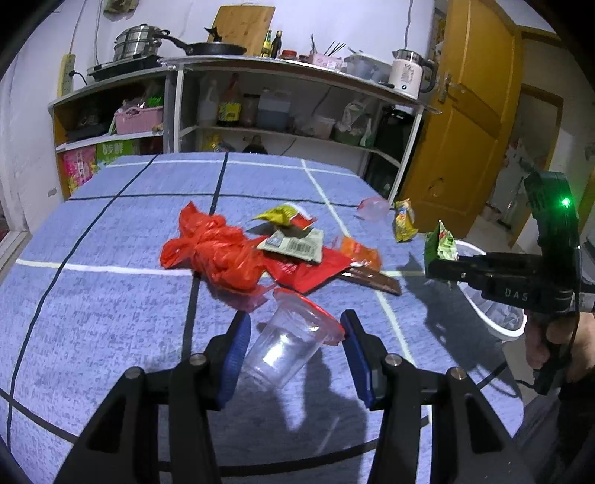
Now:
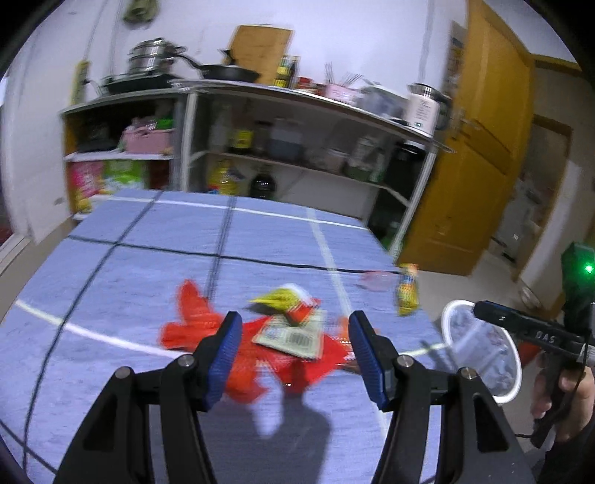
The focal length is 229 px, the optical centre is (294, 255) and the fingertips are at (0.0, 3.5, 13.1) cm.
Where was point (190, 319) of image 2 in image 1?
[193, 228]
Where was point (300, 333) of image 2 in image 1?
[301, 242]
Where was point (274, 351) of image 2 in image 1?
[276, 255]
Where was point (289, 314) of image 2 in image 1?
[288, 226]
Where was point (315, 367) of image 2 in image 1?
[318, 271]
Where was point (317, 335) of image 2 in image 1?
[318, 246]
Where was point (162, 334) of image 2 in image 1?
[164, 252]
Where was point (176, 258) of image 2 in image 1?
[175, 199]
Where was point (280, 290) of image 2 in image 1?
[278, 207]
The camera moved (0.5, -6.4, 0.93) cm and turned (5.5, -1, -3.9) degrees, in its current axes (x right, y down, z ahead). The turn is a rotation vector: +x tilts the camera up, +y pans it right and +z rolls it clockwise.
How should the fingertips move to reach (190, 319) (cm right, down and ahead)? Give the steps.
Same point in image 1: (193, 228)
Lens distortion: too large to triangulate
Depth: about 16.9 cm
Right of the camera: about -8.5 cm
Down from the camera: about 5.3 cm
Offset = (right, down, depth) - fingertips = (-8.5, 5.3, 16.9) - (0.0, 3.5, 13.1) = (-8.5, 1.8, 3.8) cm
Would closing now pinch that exact spot? no
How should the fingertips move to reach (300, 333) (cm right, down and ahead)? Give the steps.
Same point in image 1: (301, 242)
Lens distortion: small
With the camera's turn undone = (301, 242) rotated by (-5.5, 1, 3.9) degrees = (305, 265)
Shift in y = 265 - 333 = -68 px
Pixels from centre = 265 - 255 = 10 px
Depth = (focal length * move down - pixels from centre * move ahead) / shift = (229 * (-6.4) - 10 * 0.93) / (-68) = (-1465.6 - 9.3) / (-68) = -1474.9 / (-68) = 21.7 cm
Right of the camera: about 0.6 cm
Down from the camera: about 7.8 cm
Offset = (right, down, depth) - fingertips = (0.6, 7.8, 21.7) - (0.0, 3.5, 13.1) = (0.6, 4.3, 8.6) cm
Would closing now pinch that exact spot? no
